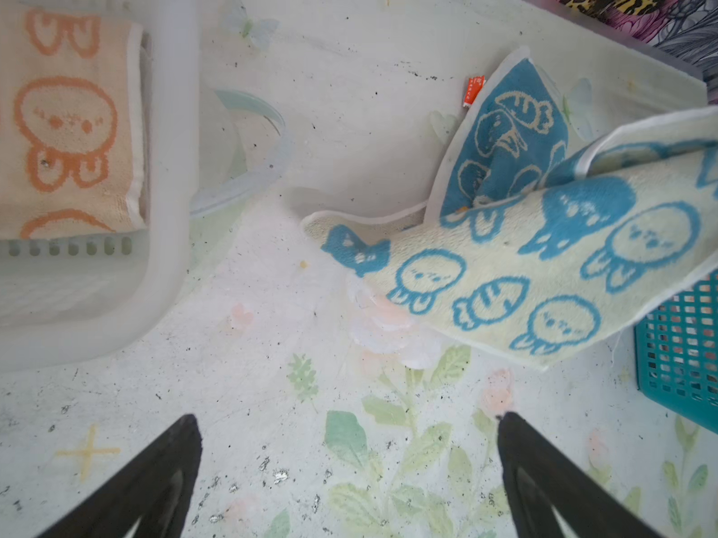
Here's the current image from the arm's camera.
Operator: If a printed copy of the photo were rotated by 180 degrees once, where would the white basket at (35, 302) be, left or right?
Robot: Right.
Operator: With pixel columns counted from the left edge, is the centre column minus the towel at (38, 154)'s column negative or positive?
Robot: Positive.
